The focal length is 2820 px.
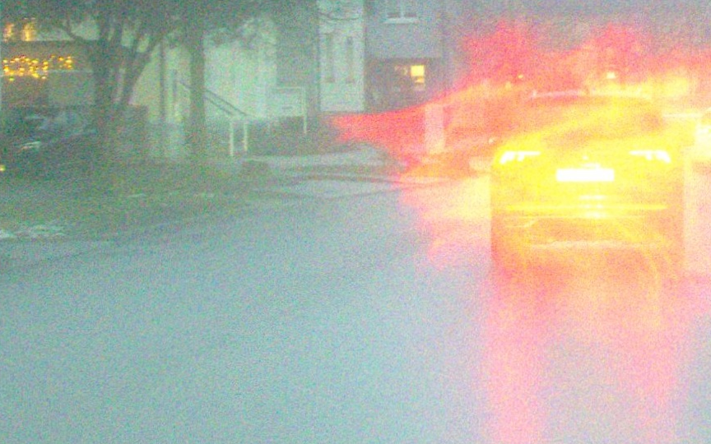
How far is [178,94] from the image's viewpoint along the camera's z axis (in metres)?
73.9

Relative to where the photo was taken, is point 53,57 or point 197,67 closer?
point 53,57

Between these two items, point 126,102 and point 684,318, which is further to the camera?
point 126,102

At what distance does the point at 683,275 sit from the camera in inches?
985

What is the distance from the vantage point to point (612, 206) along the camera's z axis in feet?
82.3

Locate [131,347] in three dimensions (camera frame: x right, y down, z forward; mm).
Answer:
(-1375, 764, 17485)

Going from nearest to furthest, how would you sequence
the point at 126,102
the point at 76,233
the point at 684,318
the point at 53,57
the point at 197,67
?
the point at 684,318 < the point at 76,233 < the point at 126,102 < the point at 53,57 < the point at 197,67

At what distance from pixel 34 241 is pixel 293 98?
45216 mm

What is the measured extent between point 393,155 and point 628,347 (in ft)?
131

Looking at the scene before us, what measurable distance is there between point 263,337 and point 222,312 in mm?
2042

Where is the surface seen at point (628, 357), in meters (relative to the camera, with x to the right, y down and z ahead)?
(2.42, 1.20, 25.01)

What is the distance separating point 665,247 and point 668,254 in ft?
0.31

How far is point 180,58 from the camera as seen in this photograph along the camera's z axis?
242 ft

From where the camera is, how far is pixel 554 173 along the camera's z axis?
25154mm

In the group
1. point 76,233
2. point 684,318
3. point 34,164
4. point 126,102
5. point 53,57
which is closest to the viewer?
point 684,318

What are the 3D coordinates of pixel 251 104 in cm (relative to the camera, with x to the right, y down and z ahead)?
(-274, -310, 7468)

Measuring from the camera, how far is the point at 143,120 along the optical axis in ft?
211

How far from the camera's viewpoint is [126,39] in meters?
64.1

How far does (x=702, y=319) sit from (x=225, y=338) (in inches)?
313

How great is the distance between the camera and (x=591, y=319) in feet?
82.6

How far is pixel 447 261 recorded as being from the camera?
82.5ft

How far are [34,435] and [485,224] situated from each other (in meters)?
12.5
